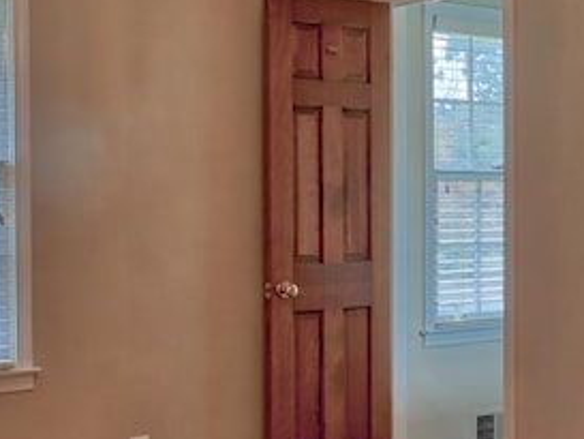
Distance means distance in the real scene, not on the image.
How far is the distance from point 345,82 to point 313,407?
4.49 ft

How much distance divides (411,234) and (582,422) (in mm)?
1352

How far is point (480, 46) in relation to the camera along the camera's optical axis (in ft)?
16.5

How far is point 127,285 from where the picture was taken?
377cm

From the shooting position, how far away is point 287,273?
4050 millimetres

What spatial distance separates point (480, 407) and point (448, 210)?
1001mm

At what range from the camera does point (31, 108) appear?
352cm

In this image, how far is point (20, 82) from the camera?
3.48 m

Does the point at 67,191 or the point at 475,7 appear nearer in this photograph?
the point at 67,191

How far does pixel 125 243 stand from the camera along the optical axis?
3.76 meters

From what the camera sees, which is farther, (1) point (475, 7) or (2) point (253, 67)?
(1) point (475, 7)

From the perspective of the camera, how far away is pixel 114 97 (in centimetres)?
373

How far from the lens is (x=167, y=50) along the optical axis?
387cm

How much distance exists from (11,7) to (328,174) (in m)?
1.46

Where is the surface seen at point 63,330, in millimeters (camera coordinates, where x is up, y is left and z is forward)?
(-410, 845, 3614)

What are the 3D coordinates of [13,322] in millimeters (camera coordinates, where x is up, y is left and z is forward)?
(-367, 995, 3492)

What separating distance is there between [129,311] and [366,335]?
1087 millimetres

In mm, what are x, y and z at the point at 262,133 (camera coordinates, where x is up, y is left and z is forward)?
(355, 127, 4127)

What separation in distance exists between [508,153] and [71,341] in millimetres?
1806

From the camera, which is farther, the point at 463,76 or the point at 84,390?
the point at 463,76

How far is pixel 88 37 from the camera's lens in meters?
3.66
